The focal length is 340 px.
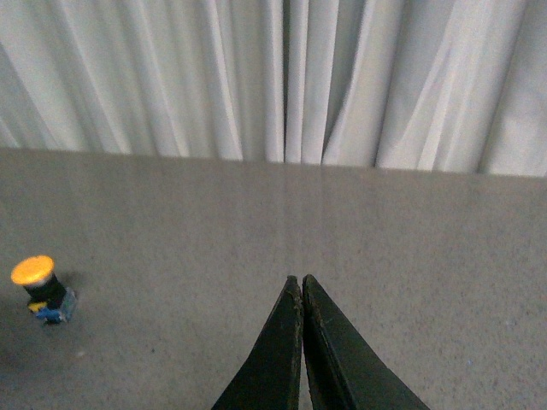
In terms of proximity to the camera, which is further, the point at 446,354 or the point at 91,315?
the point at 91,315

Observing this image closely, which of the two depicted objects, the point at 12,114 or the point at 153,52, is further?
the point at 12,114

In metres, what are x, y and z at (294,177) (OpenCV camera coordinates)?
(0.038, -0.059, 0.626)

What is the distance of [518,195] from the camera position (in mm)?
549

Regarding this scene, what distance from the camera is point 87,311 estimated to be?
377mm

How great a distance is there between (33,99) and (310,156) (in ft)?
1.88

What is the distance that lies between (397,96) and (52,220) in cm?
58.7

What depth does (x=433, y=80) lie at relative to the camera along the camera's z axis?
51.5 cm

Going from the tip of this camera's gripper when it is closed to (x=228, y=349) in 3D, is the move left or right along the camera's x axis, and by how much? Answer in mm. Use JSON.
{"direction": "left", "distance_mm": 52}

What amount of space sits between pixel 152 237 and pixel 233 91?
1.022 ft

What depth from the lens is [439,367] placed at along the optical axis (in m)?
0.31

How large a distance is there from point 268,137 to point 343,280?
351 millimetres

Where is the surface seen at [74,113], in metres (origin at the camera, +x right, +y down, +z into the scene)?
(-0.429, -0.207, 0.727)

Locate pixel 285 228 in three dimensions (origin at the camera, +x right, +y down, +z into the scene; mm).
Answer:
(18, 28, 496)

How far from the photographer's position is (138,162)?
0.70 meters

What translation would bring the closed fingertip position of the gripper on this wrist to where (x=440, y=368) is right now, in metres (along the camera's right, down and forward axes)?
(0.145, 0.124, 0.209)

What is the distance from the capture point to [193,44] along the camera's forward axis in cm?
59.7

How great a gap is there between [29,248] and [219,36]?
0.43 meters

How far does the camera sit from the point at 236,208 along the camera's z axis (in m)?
0.54

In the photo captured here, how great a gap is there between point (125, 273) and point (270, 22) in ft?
1.39

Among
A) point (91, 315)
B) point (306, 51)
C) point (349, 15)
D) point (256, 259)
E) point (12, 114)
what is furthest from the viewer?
point (12, 114)

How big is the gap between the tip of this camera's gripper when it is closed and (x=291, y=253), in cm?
35.2

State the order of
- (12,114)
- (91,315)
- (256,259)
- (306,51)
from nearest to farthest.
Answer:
(91,315) < (256,259) < (306,51) < (12,114)

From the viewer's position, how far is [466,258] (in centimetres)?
43.0

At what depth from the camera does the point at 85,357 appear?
1.077ft

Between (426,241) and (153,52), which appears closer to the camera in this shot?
(426,241)

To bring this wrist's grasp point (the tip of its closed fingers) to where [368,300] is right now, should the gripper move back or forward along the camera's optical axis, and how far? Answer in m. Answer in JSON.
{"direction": "forward", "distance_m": 0.279}
